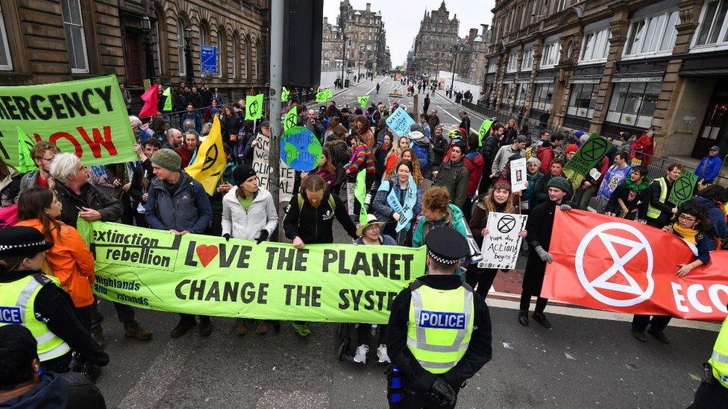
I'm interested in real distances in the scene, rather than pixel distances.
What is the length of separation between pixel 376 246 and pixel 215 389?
2.06 metres

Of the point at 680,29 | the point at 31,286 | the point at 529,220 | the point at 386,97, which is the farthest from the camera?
the point at 386,97

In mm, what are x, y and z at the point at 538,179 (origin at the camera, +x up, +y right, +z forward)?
(439, 3122, 6594)

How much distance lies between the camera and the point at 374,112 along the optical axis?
15.7 metres

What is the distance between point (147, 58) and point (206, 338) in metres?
18.7

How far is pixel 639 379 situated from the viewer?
3996 millimetres

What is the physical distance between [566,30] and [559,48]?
7.29 feet

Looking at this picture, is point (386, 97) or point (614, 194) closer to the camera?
point (614, 194)

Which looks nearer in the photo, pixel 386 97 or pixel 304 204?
pixel 304 204

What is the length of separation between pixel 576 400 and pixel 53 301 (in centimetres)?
444

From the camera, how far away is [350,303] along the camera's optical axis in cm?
381

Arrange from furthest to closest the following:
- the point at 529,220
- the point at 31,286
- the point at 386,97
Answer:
the point at 386,97, the point at 529,220, the point at 31,286

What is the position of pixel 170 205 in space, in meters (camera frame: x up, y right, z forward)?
(-0.01, -2.12, 4.05)

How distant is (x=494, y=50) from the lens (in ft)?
175

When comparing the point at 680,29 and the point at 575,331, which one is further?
the point at 680,29

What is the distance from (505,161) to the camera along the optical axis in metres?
8.20

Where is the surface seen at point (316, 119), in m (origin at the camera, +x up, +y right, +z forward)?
(2.92, -1.63, 12.68)

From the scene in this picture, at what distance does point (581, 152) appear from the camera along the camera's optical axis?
21.7 feet

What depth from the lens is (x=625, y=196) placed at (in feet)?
21.8

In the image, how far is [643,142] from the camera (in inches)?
509

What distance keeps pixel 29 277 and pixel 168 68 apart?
22.4 meters

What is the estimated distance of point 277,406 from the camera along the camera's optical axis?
3.35 meters

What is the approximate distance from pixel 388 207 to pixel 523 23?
45481mm
